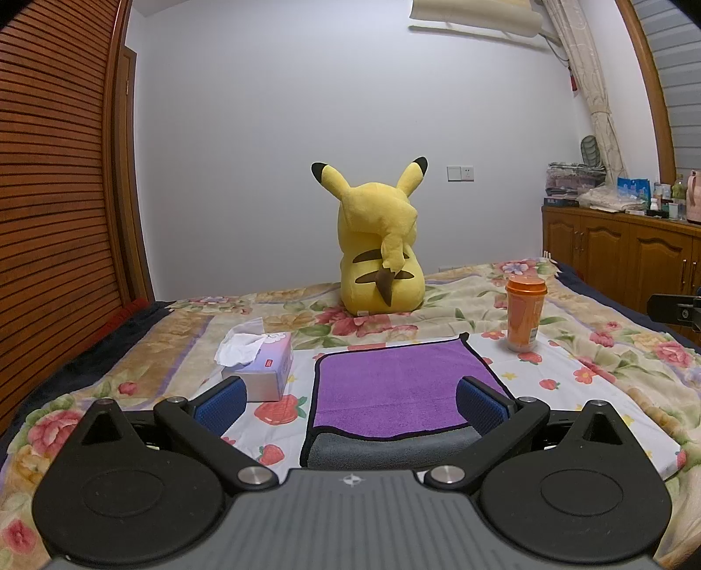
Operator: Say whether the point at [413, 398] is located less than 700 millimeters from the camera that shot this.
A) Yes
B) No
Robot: A
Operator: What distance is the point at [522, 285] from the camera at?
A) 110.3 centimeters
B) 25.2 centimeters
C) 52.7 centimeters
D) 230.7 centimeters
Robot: C
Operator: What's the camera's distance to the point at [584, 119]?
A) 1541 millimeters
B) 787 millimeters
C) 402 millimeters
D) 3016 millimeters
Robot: A
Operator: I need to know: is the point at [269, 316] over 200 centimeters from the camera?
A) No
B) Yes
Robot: A
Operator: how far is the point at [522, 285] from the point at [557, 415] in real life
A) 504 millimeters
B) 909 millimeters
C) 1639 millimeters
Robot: A
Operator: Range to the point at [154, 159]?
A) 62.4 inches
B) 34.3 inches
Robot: A
